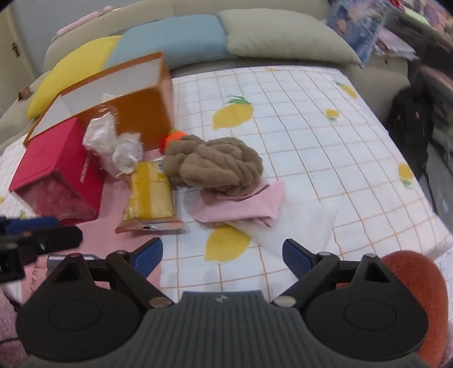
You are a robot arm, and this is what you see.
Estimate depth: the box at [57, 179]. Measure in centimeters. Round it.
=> about 22 cm
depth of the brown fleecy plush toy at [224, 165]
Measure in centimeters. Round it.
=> about 24 cm
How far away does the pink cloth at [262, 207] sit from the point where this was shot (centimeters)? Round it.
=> about 25 cm
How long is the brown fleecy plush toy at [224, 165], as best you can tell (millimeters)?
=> about 132 mm
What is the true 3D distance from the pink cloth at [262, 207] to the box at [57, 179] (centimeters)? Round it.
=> about 27 cm
